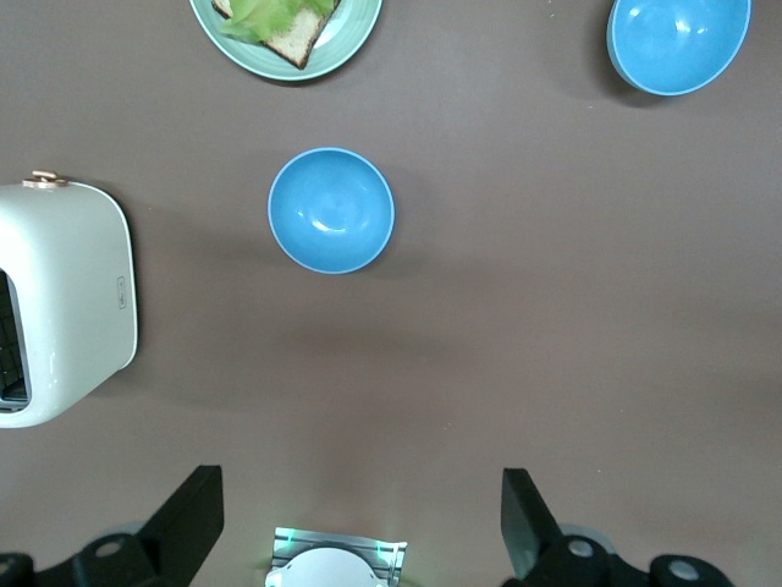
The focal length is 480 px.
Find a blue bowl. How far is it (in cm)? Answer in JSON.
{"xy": [330, 198], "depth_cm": 54.5}
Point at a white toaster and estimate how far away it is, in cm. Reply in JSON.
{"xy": [69, 333], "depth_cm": 45.7}
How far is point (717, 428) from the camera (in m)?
0.66
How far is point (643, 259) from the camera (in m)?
0.58
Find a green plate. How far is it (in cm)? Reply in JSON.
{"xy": [354, 18], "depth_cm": 49.1}
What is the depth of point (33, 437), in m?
0.65
